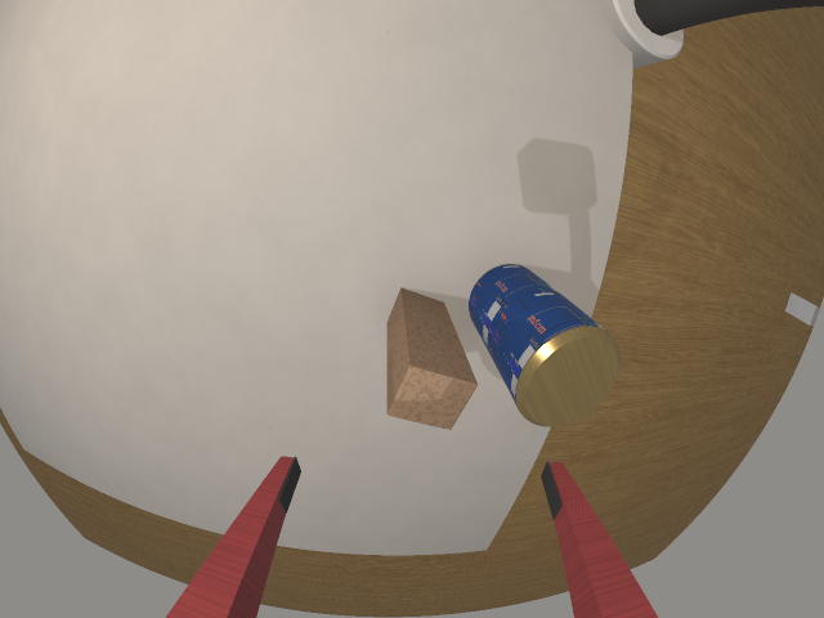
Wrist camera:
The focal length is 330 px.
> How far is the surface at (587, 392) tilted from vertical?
90°
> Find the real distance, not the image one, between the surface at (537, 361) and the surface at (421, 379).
58 mm
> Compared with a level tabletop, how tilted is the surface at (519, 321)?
90°
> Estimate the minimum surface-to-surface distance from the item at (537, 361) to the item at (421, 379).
20 mm
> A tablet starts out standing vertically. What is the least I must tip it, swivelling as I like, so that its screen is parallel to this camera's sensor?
67°
